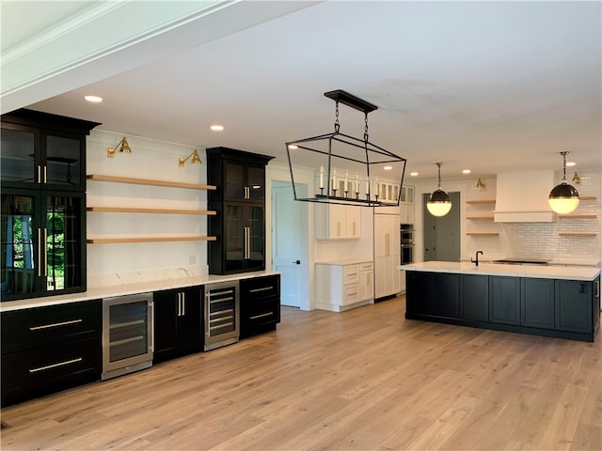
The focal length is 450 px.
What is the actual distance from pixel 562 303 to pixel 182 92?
17.8 feet

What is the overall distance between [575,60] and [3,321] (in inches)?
179

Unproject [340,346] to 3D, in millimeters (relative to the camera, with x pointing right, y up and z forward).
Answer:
(483, -1497, 5633)

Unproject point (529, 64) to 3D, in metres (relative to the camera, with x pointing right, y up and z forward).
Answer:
(1.46, 1.03, 2.90)

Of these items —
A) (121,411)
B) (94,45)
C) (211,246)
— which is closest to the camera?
(94,45)

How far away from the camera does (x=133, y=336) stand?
462cm

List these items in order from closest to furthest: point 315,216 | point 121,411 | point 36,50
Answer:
1. point 36,50
2. point 121,411
3. point 315,216

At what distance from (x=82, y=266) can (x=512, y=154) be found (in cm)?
571

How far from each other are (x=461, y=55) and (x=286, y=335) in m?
4.41

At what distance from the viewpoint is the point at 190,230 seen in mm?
5918

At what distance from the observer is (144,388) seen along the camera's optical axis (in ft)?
13.7

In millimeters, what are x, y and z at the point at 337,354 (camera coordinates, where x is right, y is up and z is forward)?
(419, -1496, 5262)

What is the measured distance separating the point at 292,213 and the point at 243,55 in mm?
5512

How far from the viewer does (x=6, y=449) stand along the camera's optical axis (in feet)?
9.98

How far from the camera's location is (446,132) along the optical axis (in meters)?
4.96

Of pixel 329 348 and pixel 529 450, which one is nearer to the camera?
pixel 529 450

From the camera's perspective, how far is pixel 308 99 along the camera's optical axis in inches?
145

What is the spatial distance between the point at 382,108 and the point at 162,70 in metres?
1.88

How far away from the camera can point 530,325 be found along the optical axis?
6.21 m

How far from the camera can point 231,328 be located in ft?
18.7

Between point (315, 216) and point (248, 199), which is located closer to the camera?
point (248, 199)

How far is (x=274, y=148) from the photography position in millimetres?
6031
